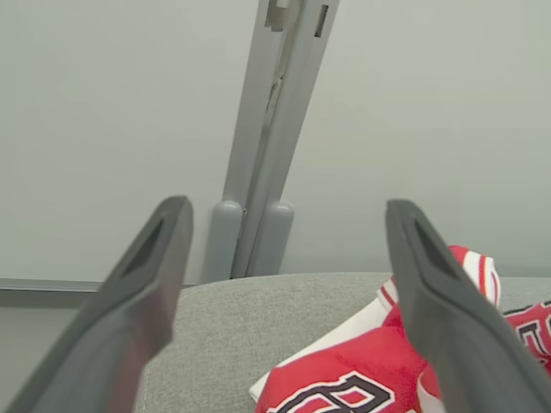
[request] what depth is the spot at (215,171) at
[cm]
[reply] 61cm
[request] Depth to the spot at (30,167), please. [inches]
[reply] 22in
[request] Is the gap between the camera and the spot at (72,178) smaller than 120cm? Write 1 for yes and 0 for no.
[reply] 1
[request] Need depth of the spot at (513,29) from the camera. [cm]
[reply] 55cm
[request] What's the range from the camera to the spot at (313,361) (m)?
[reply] 0.26m
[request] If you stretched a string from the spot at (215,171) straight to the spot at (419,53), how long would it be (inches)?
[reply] 11in
